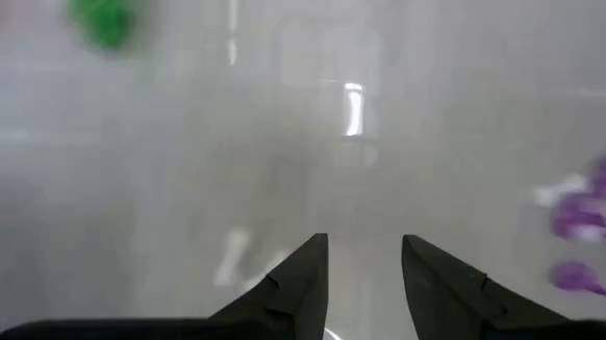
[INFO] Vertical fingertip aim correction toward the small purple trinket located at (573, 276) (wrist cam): Down
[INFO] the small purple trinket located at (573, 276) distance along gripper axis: 4.6 centimeters
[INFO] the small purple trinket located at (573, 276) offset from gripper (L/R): 10.8 centimeters right
